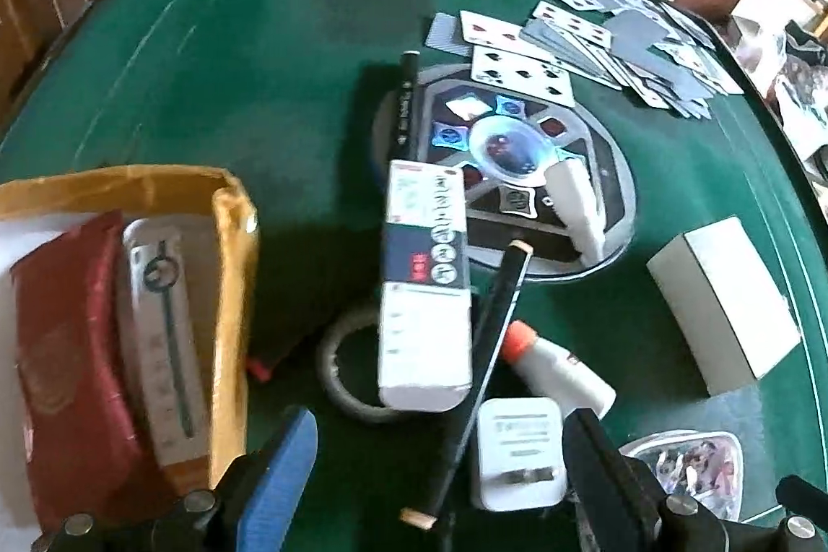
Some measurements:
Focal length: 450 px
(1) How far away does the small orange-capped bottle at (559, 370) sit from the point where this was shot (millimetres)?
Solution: Its depth is about 206 mm.
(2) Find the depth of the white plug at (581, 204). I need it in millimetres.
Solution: 253 mm or so.
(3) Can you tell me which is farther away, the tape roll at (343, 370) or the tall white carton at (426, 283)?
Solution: The tape roll, by depth.
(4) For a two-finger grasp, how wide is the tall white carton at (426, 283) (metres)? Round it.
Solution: Around 0.04 m, I'd say.
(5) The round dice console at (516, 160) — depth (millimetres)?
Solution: Looks like 288 mm.
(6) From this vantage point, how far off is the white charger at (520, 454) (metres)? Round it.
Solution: The depth is 0.19 m.
